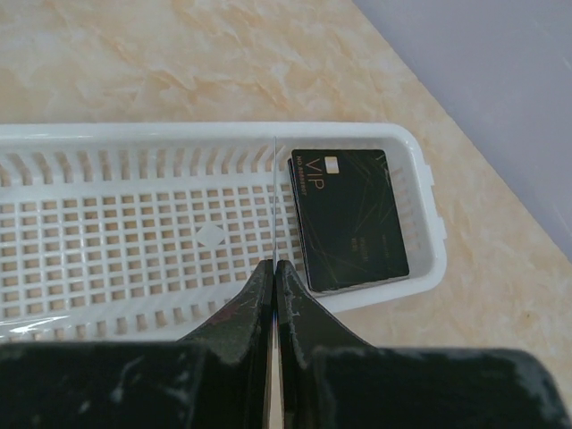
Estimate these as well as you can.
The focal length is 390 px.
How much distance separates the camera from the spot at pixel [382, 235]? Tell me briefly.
Maybe 246 mm.
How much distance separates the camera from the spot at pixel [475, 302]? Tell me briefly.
Maybe 291 mm.
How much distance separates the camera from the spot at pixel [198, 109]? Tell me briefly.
Maybe 245 mm.
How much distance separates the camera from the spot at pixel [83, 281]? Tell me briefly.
Maybe 197 mm.
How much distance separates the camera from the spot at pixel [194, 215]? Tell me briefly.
Maybe 225 mm.
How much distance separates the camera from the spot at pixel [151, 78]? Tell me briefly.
Maybe 238 mm.
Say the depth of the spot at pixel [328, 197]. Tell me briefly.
Its depth is about 238 mm.
